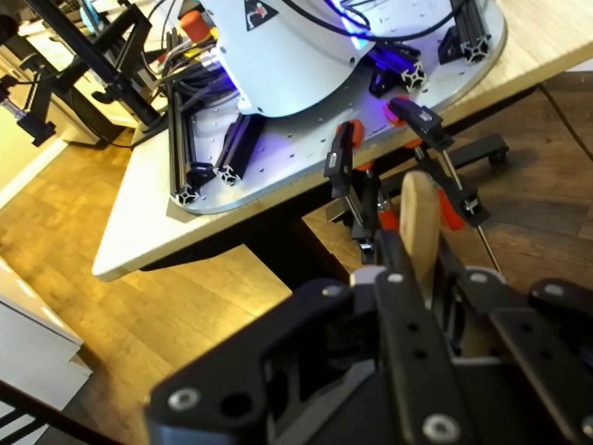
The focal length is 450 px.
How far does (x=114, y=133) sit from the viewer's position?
11.906 feet

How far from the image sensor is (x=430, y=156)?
49.5 cm

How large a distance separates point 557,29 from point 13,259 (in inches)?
134.49

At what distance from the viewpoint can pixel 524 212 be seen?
1363 mm

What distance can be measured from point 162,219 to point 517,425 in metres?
0.554

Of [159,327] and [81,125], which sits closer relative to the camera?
[159,327]

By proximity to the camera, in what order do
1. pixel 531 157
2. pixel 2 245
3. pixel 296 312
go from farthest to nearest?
pixel 2 245 > pixel 531 157 > pixel 296 312

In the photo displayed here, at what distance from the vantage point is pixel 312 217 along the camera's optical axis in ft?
6.144

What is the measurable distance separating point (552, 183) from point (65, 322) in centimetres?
220.4

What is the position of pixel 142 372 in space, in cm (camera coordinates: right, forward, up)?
(-58.2, 178.3, -57.3)

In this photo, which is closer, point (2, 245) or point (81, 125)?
point (2, 245)

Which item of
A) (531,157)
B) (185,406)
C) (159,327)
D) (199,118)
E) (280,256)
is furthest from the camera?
(159,327)

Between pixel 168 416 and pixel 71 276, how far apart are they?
2759mm

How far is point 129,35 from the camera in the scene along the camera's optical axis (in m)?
0.876

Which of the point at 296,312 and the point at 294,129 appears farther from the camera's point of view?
the point at 294,129

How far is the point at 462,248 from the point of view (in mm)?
1393

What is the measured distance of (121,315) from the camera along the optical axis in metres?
2.096

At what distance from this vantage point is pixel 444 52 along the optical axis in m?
0.472

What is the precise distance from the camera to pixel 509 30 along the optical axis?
47.7 centimetres

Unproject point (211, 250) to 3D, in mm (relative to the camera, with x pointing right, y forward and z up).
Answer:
(-105, 579, -35)

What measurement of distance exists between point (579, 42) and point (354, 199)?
26.2cm

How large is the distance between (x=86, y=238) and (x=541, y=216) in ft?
8.011

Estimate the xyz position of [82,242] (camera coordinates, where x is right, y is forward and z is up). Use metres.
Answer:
(-1.242, 2.759, -0.118)
